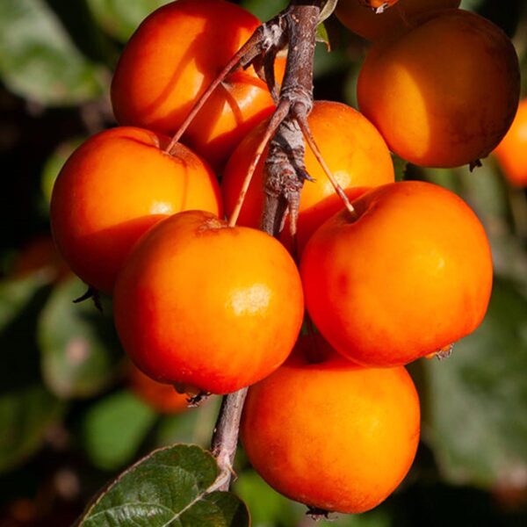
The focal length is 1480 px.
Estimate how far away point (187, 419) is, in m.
0.411
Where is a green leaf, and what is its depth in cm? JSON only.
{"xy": [76, 343], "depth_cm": 36.5}
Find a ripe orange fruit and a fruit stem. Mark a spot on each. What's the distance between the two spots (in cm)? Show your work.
Ripe orange fruit: at (397, 274), depth ≈ 21.4 cm
Fruit stem: at (257, 156), depth ≈ 21.9 cm
Gap in the image plane ≈ 2.7 cm
Depth gap = 21.9 - 21.4 = 0.5 cm
Distance = √(gap in the image plane² + depth gap²) = √(2.7² + 0.5²) = 2.7 cm
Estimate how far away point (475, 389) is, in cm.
37.3
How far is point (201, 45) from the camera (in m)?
0.241
